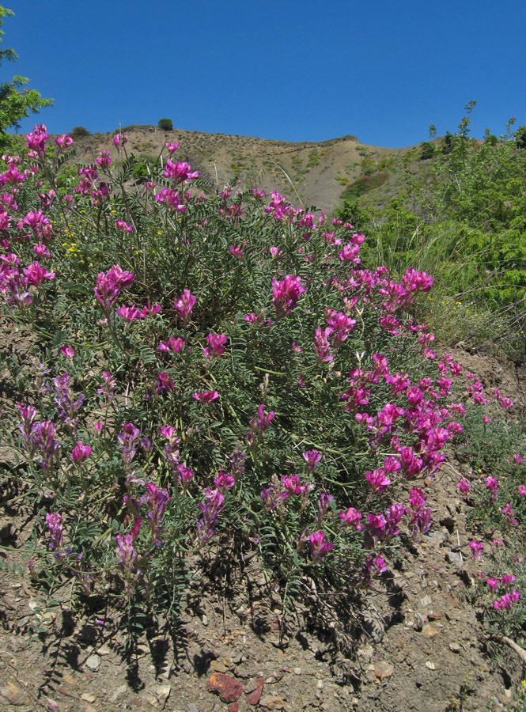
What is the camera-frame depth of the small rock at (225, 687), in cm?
64.1
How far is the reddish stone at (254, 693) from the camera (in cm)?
64.6
